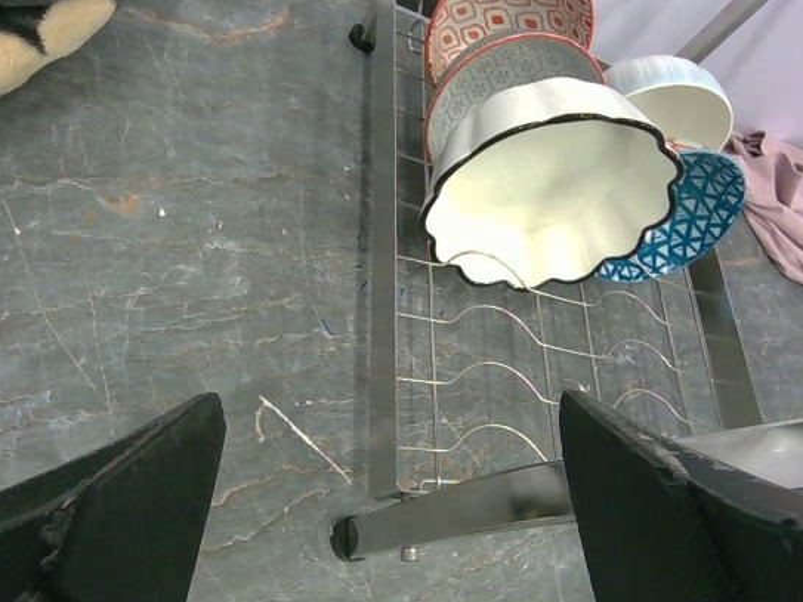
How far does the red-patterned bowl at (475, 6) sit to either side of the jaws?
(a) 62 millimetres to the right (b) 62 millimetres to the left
a
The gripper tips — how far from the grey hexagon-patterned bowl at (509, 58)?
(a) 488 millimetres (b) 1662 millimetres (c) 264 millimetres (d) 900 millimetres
c
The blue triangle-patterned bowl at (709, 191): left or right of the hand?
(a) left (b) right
b
